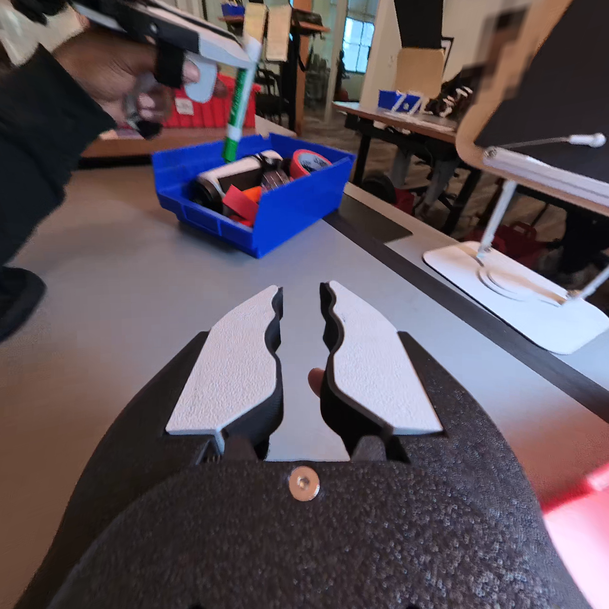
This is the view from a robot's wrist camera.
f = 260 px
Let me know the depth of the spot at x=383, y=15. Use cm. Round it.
374 cm.
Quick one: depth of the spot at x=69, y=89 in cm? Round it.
23 cm.
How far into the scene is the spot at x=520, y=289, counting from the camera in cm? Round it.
38 cm.
